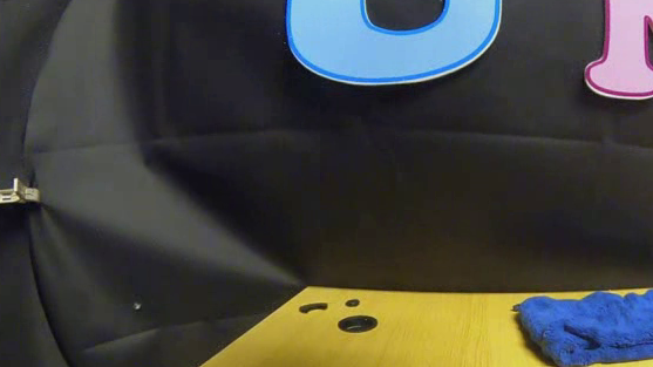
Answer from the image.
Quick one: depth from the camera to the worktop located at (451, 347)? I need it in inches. Around 15.5 inches.
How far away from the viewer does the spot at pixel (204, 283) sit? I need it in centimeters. Around 62.5 centimeters.
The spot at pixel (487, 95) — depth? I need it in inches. Around 17.4 inches.
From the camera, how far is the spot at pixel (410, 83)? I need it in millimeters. Around 469 millimeters.
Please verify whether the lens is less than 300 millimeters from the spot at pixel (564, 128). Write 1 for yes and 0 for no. 0
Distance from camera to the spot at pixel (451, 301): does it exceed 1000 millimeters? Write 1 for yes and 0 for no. 0
